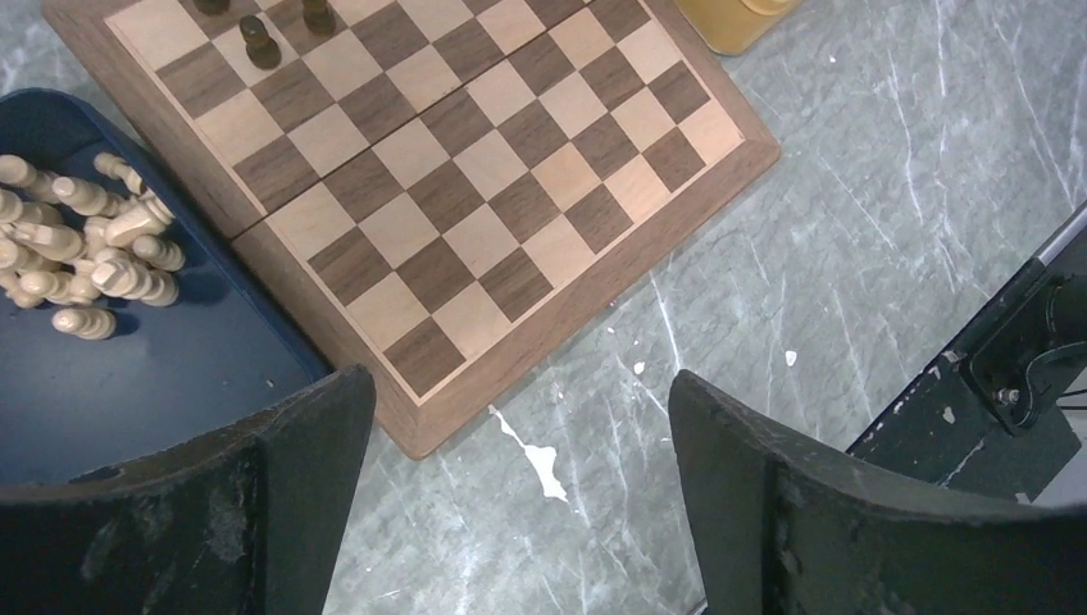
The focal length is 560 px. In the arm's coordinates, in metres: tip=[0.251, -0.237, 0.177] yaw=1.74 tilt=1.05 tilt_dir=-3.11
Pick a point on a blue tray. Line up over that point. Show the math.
Blue tray: at (107, 400)
Going straight down, the gripper lands at: (467, 382)
Error right in the picture: about -0.175 m
Error up in the picture: about -0.011 m
Picture right, in the arm's axes = (cos(yaw), sin(yaw)) = (cos(1.74), sin(1.74)) = (-0.168, 0.986)
Picture up, in the arm's axes = (-sin(yaw), cos(yaw)) = (-0.986, -0.168)
Move = error right * picture right + error up * picture up = -0.175 * (-0.168, 0.986) + (-0.011) * (-0.986, -0.168) = (0.040, -0.171) m
Target = tip + move = (0.251, -0.237) + (0.040, -0.171) = (0.291, -0.408) m
Distance to move = sqrt(0.040^2 + (-0.171)^2) = 0.176 m
Lined up before the move (within 0.02 m)? 0.176 >= 0.02, so no
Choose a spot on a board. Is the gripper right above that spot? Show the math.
Board: at (481, 150)
Going straight down, the gripper lands at: (467, 382)
Error right in the picture: about 0.003 m
Error up in the picture: about 0.125 m
Picture right, in the arm's axes = (cos(yaw), sin(yaw)) = (cos(1.74), sin(1.74)) = (-0.168, 0.986)
Picture up, in the arm's axes = (-sin(yaw), cos(yaw)) = (-0.986, -0.168)
Move = error right * picture right + error up * picture up = 0.003 * (-0.168, 0.986) + 0.125 * (-0.986, -0.168) = (-0.124, -0.018) m
Target = tip + move = (0.251, -0.237) + (-0.124, -0.018) = (0.127, -0.255) m
Distance to move = sqrt((-0.124)^2 + (-0.018)^2) = 0.125 m
Lined up (within 0.02 m)? 0.125 >= 0.02, so no
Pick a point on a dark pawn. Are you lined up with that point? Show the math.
Dark pawn: at (262, 48)
Going straight down, the gripper lands at: (467, 382)
Error right in the picture: about -0.107 m
Error up in the picture: about 0.161 m
Picture right, in the arm's axes = (cos(yaw), sin(yaw)) = (cos(1.74), sin(1.74)) = (-0.168, 0.986)
Picture up, in the arm's axes = (-sin(yaw), cos(yaw)) = (-0.986, -0.168)
Move = error right * picture right + error up * picture up = -0.107 * (-0.168, 0.986) + 0.161 * (-0.986, -0.168) = (-0.141, -0.133) m
Target = tip + move = (0.251, -0.237) + (-0.141, -0.133) = (0.110, -0.370) m
Distance to move = sqrt((-0.141)^2 + (-0.133)^2) = 0.194 m
Lined up (within 0.02 m)? 0.194 >= 0.02, so no
